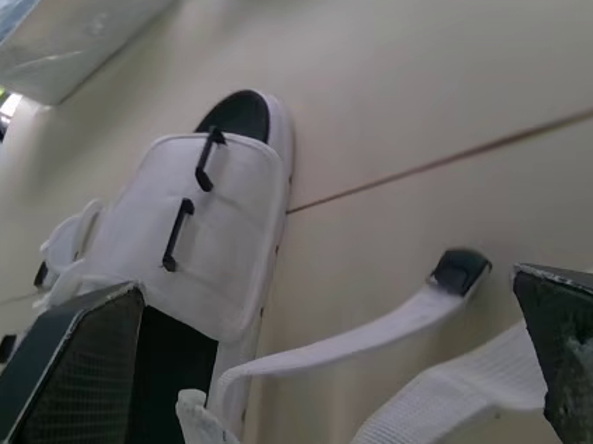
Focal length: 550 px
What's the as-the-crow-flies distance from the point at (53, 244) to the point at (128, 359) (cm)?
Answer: 33.7 cm
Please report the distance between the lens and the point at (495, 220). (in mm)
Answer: 193 mm
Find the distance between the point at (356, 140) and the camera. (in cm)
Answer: 26.1 cm
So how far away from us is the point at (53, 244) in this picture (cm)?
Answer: 39.4 cm
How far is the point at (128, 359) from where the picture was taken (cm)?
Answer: 9.2 cm
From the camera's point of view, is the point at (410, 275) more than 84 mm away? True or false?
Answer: True
